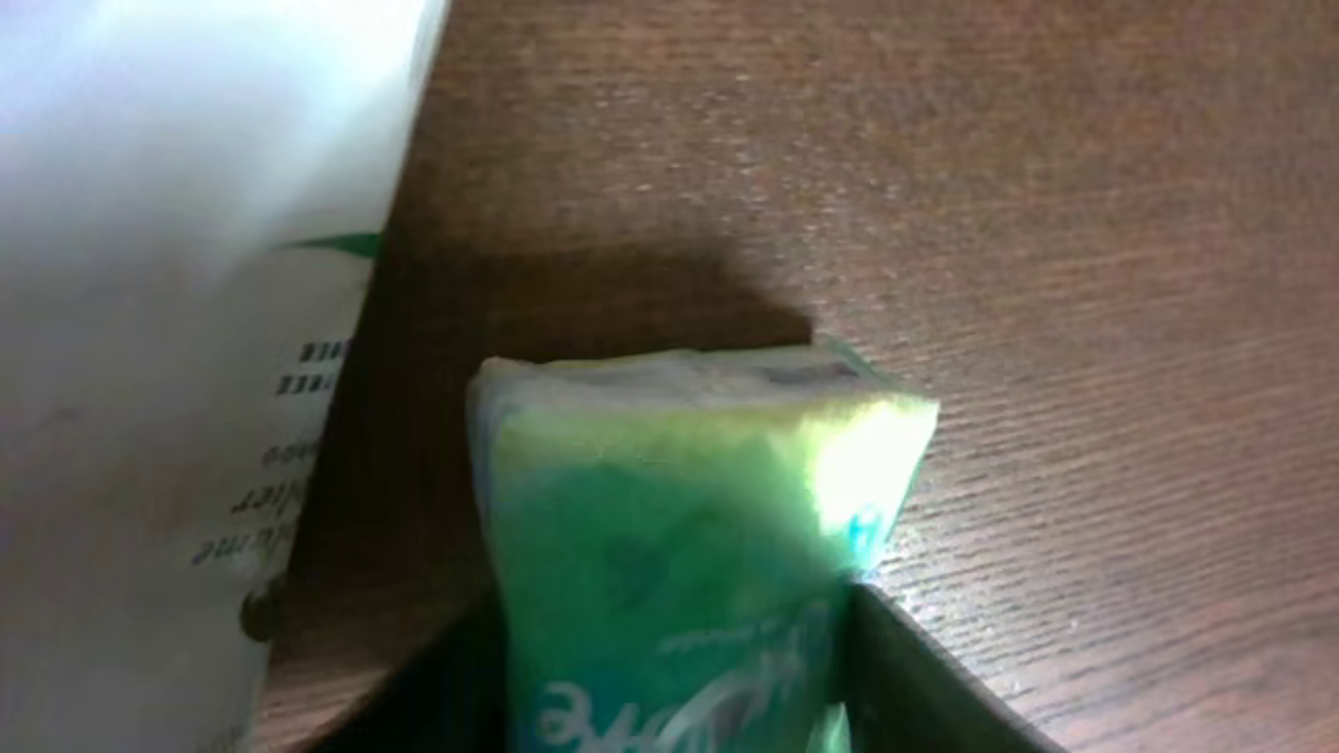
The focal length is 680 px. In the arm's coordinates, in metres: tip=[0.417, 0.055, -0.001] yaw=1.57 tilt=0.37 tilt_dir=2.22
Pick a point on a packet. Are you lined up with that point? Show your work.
Packet: pixel (691, 482)
Going straight down, the gripper lands at: (661, 623)
Offset right in the picture ≈ -0.003 m
Offset up in the picture ≈ 0.028 m
Picture right, in the arm's axes = (cos(yaw), sin(yaw)) = (cos(1.57), sin(1.57)) = (0.001, 1.000)
Picture up, in the arm's axes = (-sin(yaw), cos(yaw)) = (-1.000, 0.001)
Move = offset right * picture right + offset up * picture up = -0.003 * (0.001, 1.000) + 0.028 * (-1.000, 0.001) = (-0.028, -0.003) m
Target = tip + move = (0.417, 0.055) + (-0.028, -0.003) = (0.389, 0.052) m
Distance to move = sqrt((-0.028)^2 + (-0.003)^2) = 0.028 m
Lined up (within 0.02 m)? 0.028 >= 0.02, so no
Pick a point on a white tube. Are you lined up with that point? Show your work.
White tube: pixel (189, 272)
Going straight down, the gripper lands at: (661, 623)
Offset right in the picture ≈ -0.053 m
Offset up in the picture ≈ 0.049 m
Picture right, in the arm's axes = (cos(yaw), sin(yaw)) = (cos(1.57), sin(1.57)) = (0.001, 1.000)
Picture up, in the arm's axes = (-sin(yaw), cos(yaw)) = (-1.000, 0.001)
Move = offset right * picture right + offset up * picture up = -0.053 * (0.001, 1.000) + 0.049 * (-1.000, 0.001) = (-0.049, -0.053) m
Target = tip + move = (0.417, 0.055) + (-0.049, -0.053) = (0.368, 0.002) m
Distance to move = sqrt((-0.049)^2 + (-0.053)^2) = 0.072 m
Lined up (within 0.02 m)? 0.072 >= 0.02, so no
